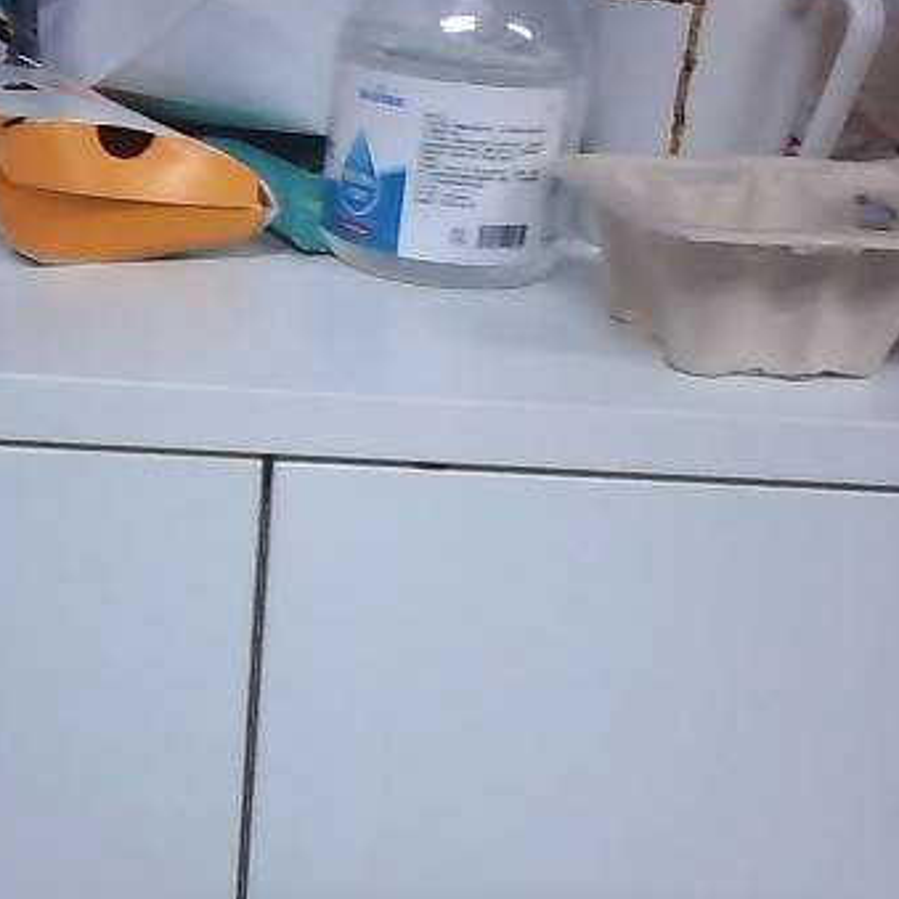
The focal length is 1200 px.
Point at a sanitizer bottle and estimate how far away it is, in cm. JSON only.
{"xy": [449, 96], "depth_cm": 36.7}
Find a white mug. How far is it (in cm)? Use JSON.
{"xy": [735, 30], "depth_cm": 41.9}
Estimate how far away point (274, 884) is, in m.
0.364
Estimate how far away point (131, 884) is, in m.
0.362
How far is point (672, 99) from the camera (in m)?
0.435
